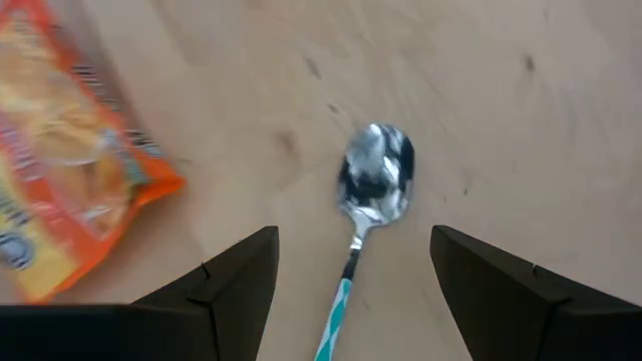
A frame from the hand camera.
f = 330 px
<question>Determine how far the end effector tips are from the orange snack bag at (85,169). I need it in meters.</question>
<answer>That's about 0.152 meters.</answer>
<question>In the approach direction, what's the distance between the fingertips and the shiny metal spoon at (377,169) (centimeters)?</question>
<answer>About 6.2 centimeters along the axis.</answer>
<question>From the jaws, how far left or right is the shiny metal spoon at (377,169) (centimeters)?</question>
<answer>1.7 centimeters right to line up with the shiny metal spoon at (377,169).</answer>
